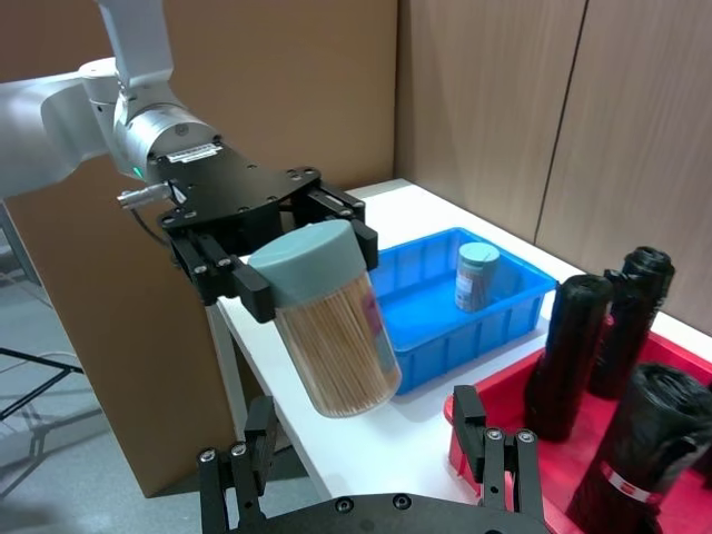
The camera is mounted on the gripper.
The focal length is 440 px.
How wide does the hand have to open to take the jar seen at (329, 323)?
Around 1.7 inches.
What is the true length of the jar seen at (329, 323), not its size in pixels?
Around 3.4 inches.
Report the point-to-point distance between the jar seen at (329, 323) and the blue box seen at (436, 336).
Around 10.7 inches.
